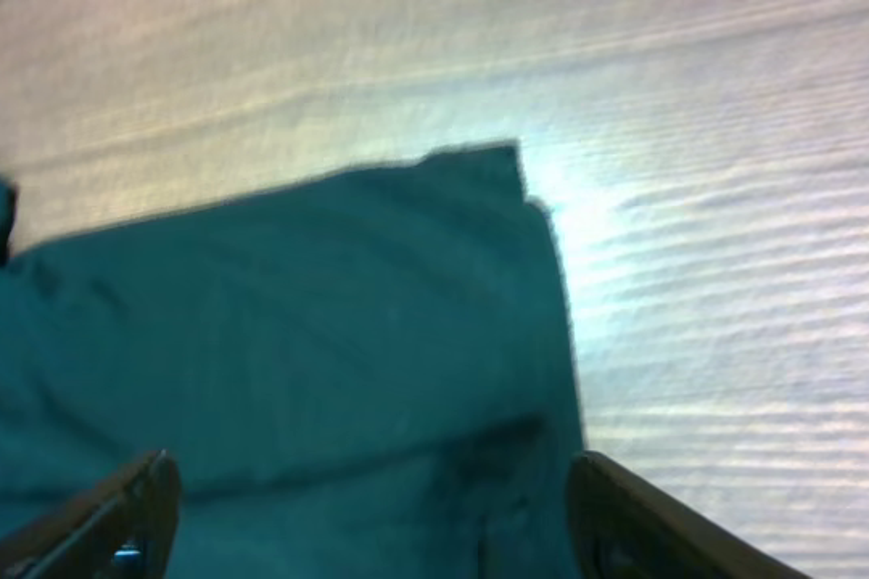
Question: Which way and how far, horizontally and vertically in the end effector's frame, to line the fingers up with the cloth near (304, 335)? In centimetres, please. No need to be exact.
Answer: Left 4 centimetres; down 9 centimetres.

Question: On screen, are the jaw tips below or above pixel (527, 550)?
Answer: Above.

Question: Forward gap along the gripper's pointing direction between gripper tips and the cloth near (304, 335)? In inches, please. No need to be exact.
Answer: 8 inches.

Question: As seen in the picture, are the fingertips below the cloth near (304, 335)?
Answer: Yes.

